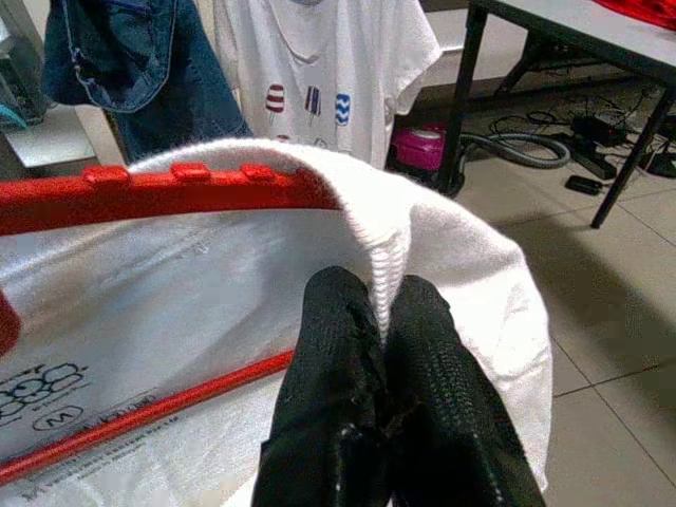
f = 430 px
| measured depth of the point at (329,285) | 2.9in. |
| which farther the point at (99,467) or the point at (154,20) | The point at (154,20). |
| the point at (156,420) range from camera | 6.5in. |
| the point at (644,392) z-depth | 34.6in. |
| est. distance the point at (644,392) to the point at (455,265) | 40.2in. |
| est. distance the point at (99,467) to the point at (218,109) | 20.2in. |
